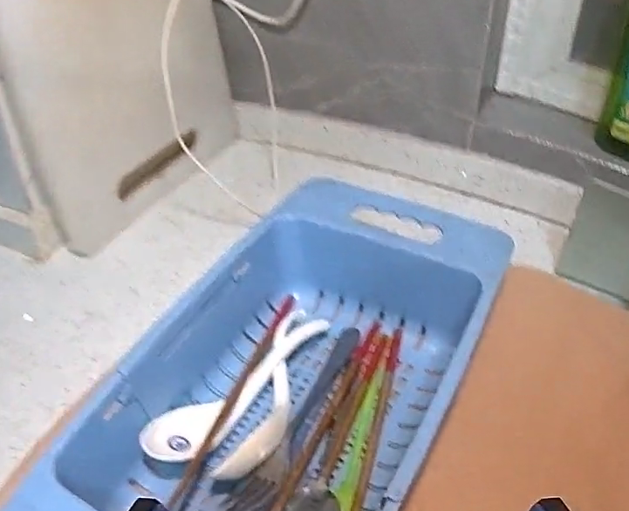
Need the closer of pixel (226,437) and pixel (628,150) to the camera.
Answer: Pixel (226,437)
Depth reading at the tan cloth at pixel (578,480)? In inches, please.
Answer: 11.2 inches
Is it the fork at pixel (256,488) or pixel (20,411) that's farther from the camera?
Answer: Pixel (20,411)
